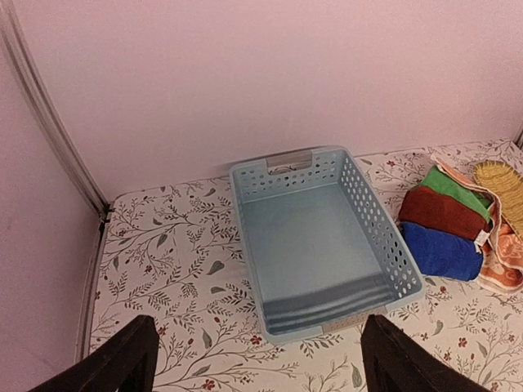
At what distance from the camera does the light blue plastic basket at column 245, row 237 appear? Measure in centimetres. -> 38.0
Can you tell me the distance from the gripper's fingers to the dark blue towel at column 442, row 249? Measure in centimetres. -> 37.6
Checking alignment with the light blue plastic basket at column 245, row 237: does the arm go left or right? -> left
